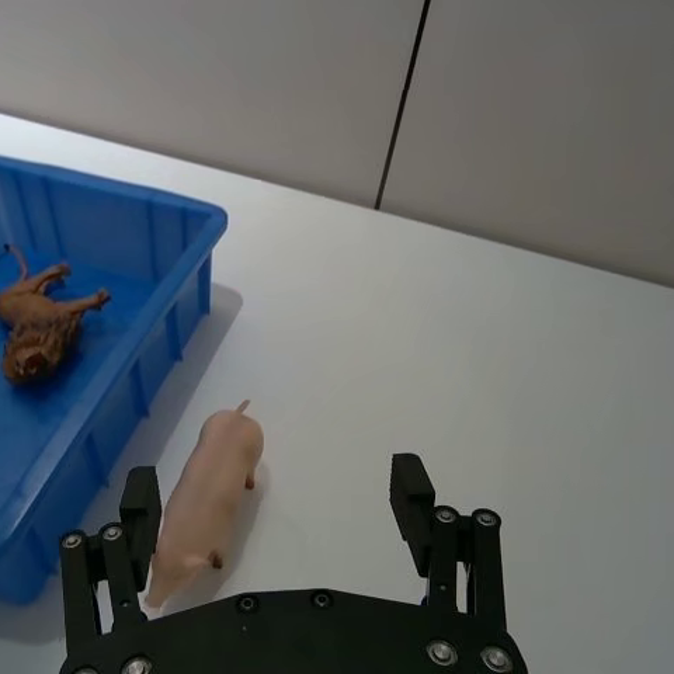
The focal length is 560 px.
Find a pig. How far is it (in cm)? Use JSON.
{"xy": [209, 500], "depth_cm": 23.0}
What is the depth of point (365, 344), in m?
0.37
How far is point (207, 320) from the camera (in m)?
0.37
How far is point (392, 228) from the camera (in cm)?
47.1
